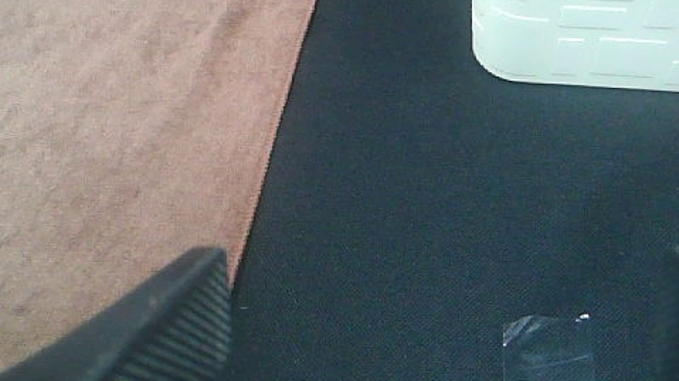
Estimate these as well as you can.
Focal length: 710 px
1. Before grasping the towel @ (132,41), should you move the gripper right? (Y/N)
N
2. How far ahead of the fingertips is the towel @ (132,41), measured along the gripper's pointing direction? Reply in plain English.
Moving straight along its axis, the tool tip reaches the level of the towel @ (132,41) after 36.6 centimetres.
